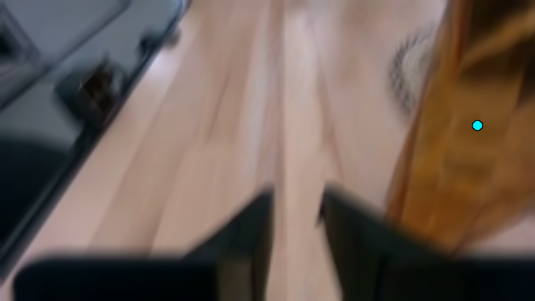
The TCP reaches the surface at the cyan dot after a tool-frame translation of 0.08 m right, 0.03 m up and 0.02 m forward.
